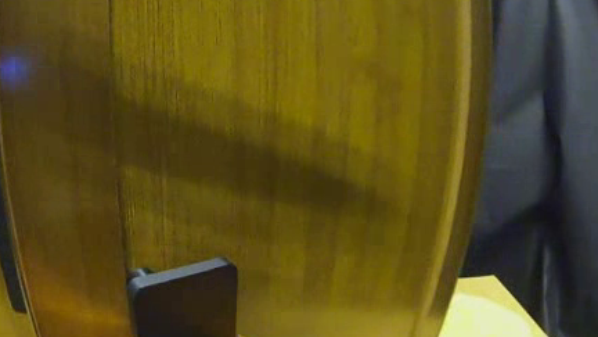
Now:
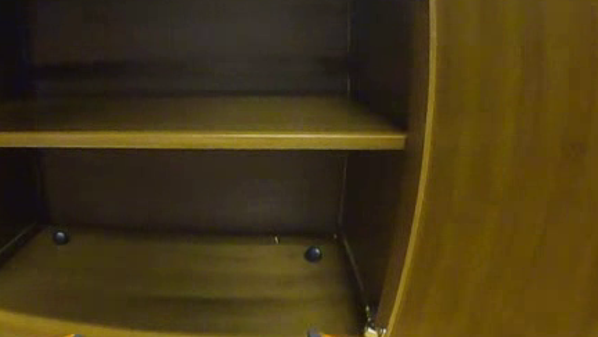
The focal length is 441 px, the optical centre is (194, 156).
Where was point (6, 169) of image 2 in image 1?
out of view
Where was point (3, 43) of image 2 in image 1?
out of view
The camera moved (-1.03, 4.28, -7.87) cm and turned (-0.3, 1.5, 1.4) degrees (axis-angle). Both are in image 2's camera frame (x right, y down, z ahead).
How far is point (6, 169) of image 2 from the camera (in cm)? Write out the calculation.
Same point in image 1: out of view, so can't triangulate
Depth by eye ~ 69.6 cm
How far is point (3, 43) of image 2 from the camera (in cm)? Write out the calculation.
Same point in image 1: out of view, so can't triangulate
Depth by eye ~ 64.5 cm
